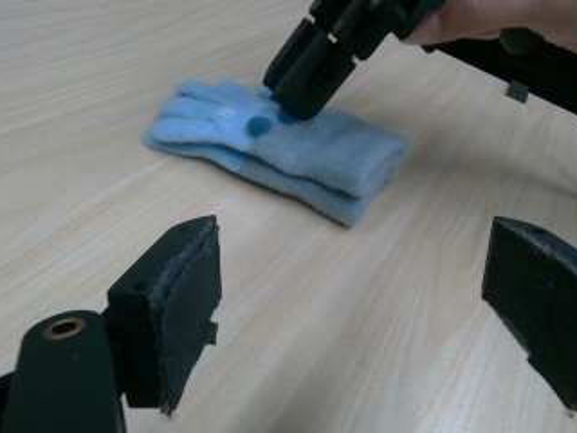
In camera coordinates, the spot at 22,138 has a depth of 7.9in.
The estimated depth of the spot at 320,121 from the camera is 8.4in.
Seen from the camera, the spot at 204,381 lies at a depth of 5.3in.
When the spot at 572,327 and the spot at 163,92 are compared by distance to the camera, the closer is the spot at 572,327.
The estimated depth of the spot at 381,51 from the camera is 14.9in.
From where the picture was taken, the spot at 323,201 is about 7.6in away.
